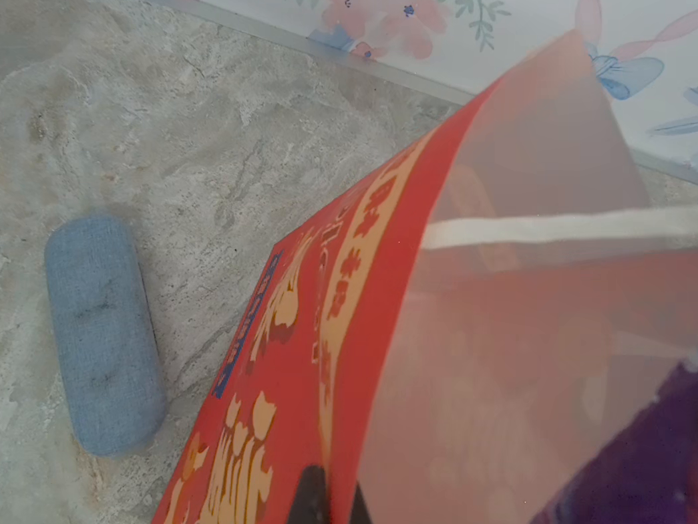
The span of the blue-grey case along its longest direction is 15.9 cm.
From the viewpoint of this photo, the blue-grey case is 30.6 cm away.
